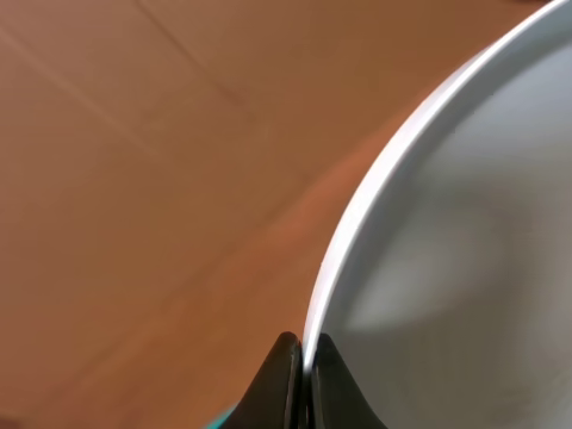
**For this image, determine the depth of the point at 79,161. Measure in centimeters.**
Estimated at 53.5 cm.

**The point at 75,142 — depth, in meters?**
Approximately 0.521 m.

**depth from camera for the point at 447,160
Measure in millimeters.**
Depth: 97 mm.

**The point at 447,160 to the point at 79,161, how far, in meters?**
I get 0.546 m.

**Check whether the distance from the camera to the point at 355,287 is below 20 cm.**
Yes.

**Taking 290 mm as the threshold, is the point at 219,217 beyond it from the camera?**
Yes.

